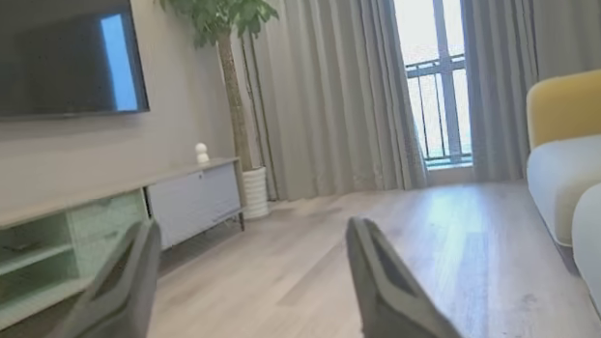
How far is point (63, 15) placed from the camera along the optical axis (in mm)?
2241

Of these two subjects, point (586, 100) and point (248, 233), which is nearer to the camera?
point (586, 100)

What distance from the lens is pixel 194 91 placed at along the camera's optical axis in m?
3.400

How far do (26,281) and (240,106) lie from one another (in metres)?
1.988

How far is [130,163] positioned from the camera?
8.877 ft

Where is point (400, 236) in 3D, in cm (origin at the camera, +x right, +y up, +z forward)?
(50.9, -34.8, 247.7)

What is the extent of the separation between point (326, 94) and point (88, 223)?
2.479 m

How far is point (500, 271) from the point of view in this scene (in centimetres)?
182.7

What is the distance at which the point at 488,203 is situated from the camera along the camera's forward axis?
2.916 m

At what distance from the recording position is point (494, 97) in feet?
11.631

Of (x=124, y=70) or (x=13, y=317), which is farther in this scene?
(x=124, y=70)

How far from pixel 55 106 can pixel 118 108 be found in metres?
0.428

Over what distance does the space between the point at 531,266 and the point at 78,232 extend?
5.851 ft

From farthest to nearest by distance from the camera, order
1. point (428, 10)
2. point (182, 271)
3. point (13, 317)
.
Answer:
1. point (428, 10)
2. point (182, 271)
3. point (13, 317)

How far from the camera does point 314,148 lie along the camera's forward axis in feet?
13.221

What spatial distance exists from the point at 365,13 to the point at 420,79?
26.47 inches

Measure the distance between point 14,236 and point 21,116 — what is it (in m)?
0.525

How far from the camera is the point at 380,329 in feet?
0.261

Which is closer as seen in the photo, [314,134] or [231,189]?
[231,189]

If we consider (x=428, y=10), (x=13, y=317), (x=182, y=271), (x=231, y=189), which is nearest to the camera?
(x=13, y=317)

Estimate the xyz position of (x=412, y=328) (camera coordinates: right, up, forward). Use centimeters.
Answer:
(1.7, -2.4, 7.2)

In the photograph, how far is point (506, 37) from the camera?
347.1cm

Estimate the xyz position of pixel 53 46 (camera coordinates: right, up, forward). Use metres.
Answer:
(-1.173, 0.586, 2.160)
